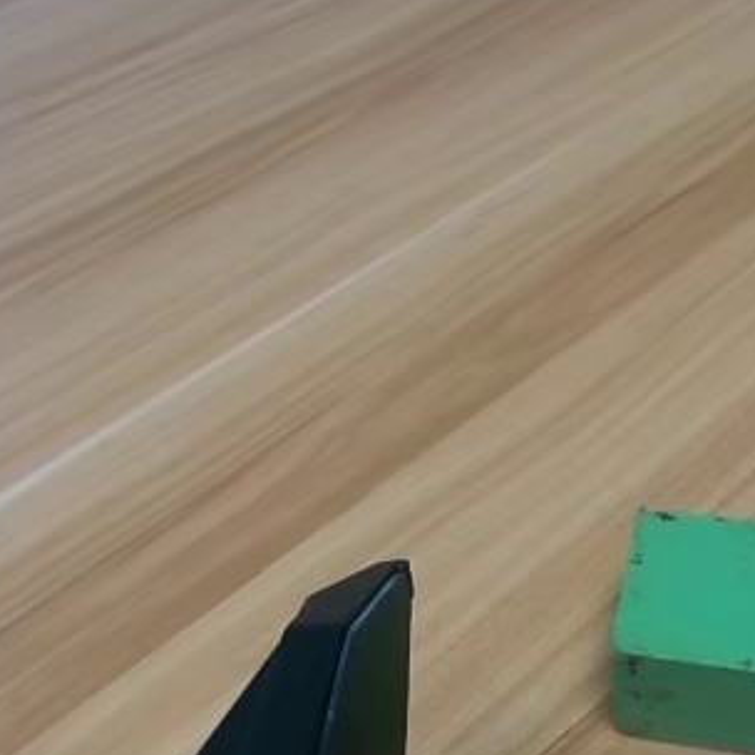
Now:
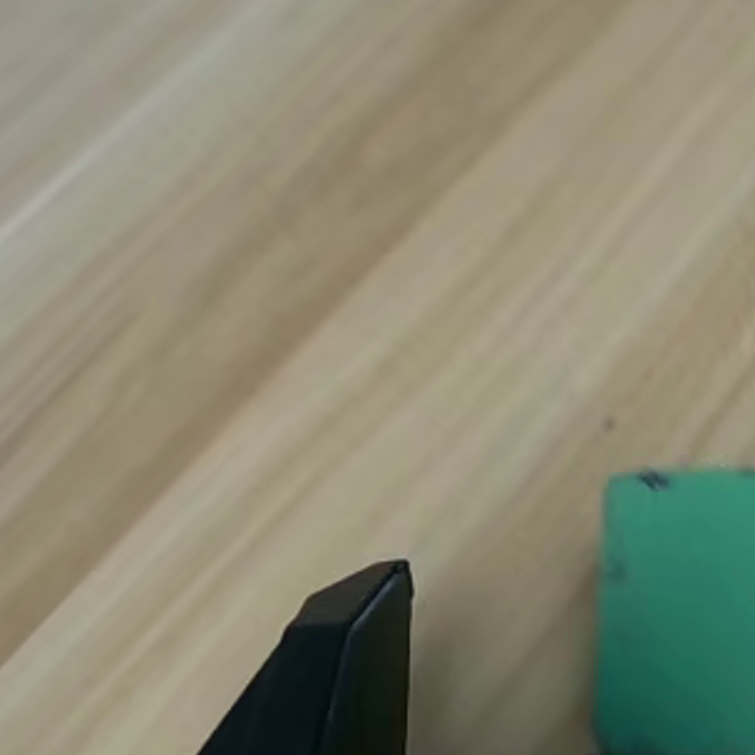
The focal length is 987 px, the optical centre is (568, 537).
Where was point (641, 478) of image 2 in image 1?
[658, 514]
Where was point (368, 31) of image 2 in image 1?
[519, 248]
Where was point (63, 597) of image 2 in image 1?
[272, 561]
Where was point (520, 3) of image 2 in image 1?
[622, 246]
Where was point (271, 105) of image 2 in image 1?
[448, 285]
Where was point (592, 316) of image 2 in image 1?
[641, 443]
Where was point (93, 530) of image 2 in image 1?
[297, 524]
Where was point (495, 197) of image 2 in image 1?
[588, 362]
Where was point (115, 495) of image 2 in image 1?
[314, 505]
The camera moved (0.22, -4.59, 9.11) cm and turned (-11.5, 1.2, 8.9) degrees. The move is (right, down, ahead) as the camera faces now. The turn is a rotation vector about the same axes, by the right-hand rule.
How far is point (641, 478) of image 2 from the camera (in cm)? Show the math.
Same point in image 1: (658, 514)
Lens distortion: small
With the camera's turn undone = (658, 514) rotated by (11.5, -1.2, -8.9) degrees = (619, 301)
Shift in y = 301 - 478 = -177 px
Pixels from centre = 301 - 537 = -236 px
Depth = (focal length * move down - pixels from centre * move ahead) / shift = (987 * (-4.59) - (-236) * 9.11) / (-177) = (-4530.33 - (-2149.96)) / (-177) = -2380.37 / (-177) = 13.4 cm
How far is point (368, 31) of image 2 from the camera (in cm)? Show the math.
Same point in image 1: (519, 248)
Lens distortion: small
With the camera's turn undone = (519, 248) rotated by (11.5, -1.2, -8.9) degrees = (429, 30)
Shift in x = 429 - 368 = 61 px
Pixels from centre = 429 - 568 = -139 px
Depth = (focal length * move right - pixels from centre * move ahead) / shift = (987 * 0.22 - (-139) * 9.11) / 61 = (217.14 - (-1266.29)) / 61 = 1483.43 / 61 = 24.3 cm
